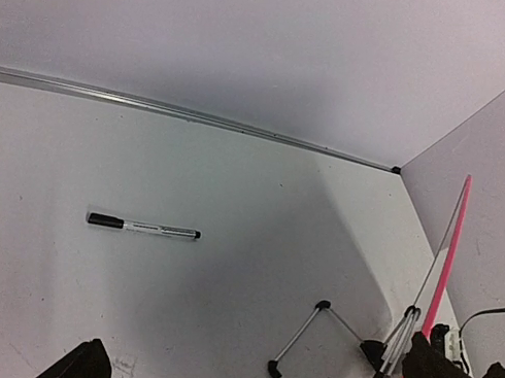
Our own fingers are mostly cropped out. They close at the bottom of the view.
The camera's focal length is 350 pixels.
Looking at the image, does the pen at pixel 142,227 sit to the right of the end effector? Reply YES or NO.
Answer: NO.
What is the projected distance from the fingertips to the pen at pixel 142,227 along the approach direction, in centimetres? Tell me briefly.
Answer: 28cm more.
